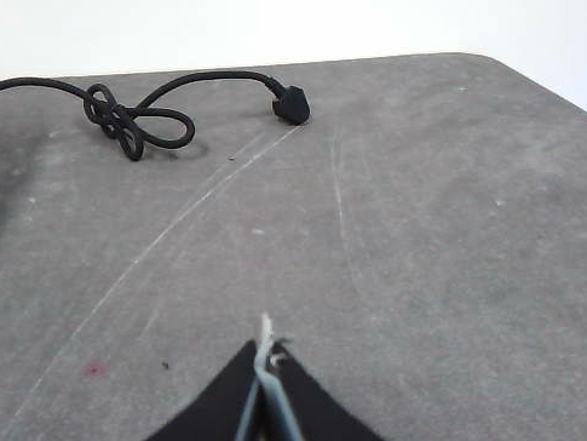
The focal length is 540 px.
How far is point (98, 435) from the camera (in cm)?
25.1
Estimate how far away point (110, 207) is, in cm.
42.3
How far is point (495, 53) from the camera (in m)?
0.750
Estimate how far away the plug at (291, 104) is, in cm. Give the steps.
Physical size ≈ 3.5 cm
Endpoints: (282, 94), (305, 120)
Apparent size = √((305 − 282)² + (120 − 94)²) = 35 px
Depth = focal length × physical size / apparent size = 540 × 3.5 / 35 = 54.0 cm
